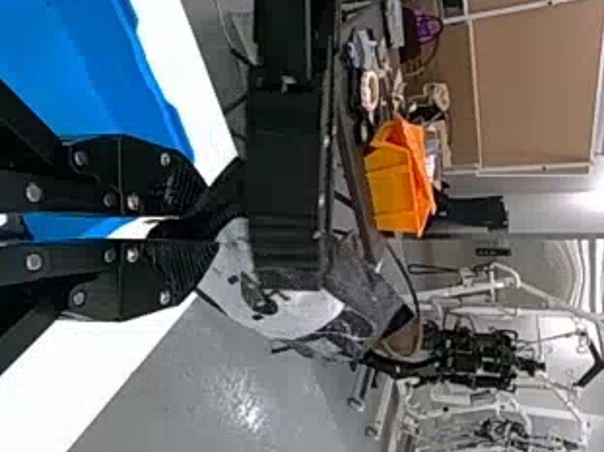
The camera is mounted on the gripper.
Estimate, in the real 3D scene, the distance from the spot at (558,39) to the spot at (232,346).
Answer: 2.88 meters
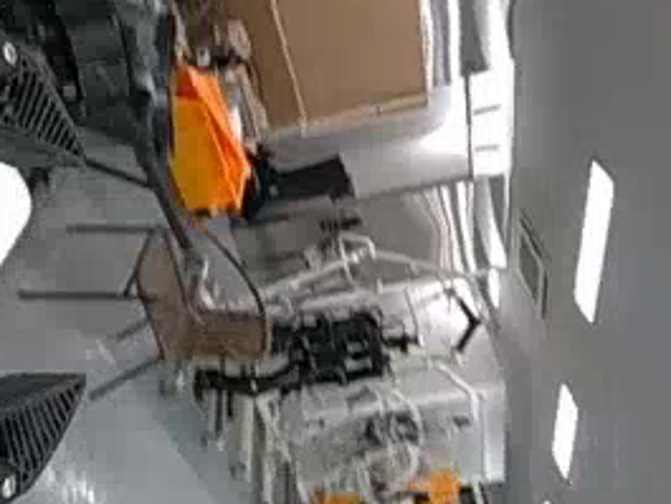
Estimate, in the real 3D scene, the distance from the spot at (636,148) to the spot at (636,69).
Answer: 0.43 meters
